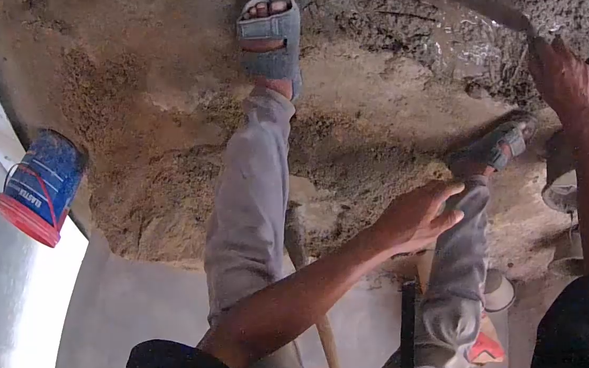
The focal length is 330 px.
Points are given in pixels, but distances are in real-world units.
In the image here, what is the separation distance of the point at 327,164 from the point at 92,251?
881 mm

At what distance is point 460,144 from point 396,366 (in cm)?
54.8

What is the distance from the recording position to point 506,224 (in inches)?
43.76

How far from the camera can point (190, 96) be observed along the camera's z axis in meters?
0.765

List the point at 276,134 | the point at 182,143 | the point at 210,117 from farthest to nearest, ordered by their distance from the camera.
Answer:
the point at 182,143, the point at 210,117, the point at 276,134

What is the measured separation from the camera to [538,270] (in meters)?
1.445

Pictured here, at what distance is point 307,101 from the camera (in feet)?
2.378

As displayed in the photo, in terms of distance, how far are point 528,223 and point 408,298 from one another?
0.957 m

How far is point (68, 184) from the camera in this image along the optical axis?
104.6cm

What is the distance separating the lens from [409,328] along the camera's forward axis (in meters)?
0.476

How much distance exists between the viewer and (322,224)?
3.845 ft

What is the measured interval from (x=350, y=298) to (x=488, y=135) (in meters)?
1.026

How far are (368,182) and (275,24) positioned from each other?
0.479 m

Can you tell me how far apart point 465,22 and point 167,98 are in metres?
0.714

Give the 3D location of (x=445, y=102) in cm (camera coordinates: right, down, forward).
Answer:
(33.2, -17.7, 64.8)

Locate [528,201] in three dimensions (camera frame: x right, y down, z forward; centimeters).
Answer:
(82.2, 8.2, 93.8)

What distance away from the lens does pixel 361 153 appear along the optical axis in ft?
2.616

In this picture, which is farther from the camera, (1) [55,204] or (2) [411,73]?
(1) [55,204]

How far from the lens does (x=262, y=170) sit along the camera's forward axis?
1.687ft

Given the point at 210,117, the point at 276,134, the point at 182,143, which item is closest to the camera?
the point at 276,134

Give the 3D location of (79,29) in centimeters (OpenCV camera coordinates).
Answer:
(-55.8, -36.9, 62.1)

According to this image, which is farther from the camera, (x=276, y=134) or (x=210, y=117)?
(x=210, y=117)
